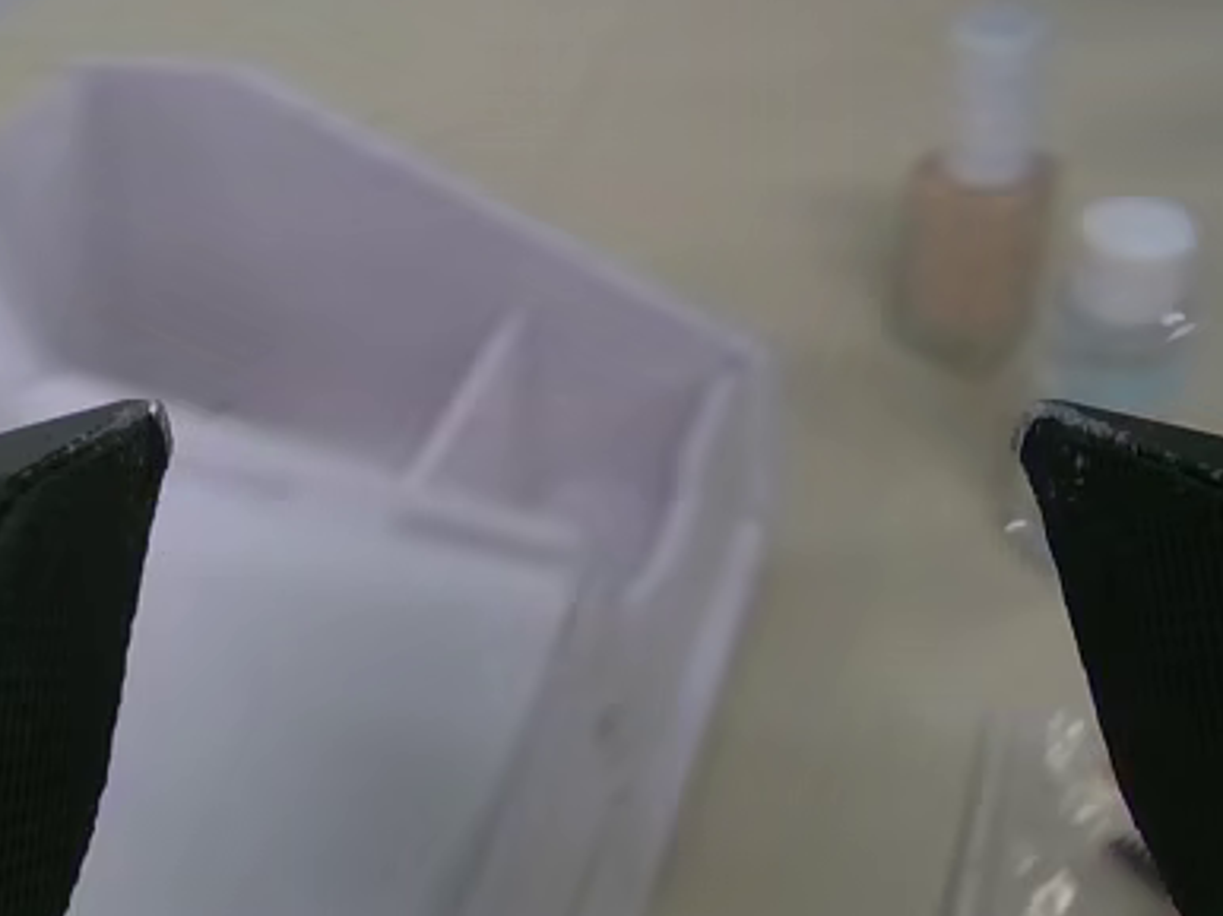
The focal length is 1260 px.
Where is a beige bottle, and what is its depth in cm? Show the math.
Location: (977, 204)
Opposite edges: (958, 365), (1006, 3)
Apparent span = sqrt((1006 - 958)^2 + (365 - 3)^2) = 365 px
Real span: about 10.9 cm
Depth = focal length * real span / apparent span = 1260 * 10.9 / 365 = 37.6 cm
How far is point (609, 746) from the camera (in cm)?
21.4
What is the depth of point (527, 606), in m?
0.191
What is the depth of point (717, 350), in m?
0.308
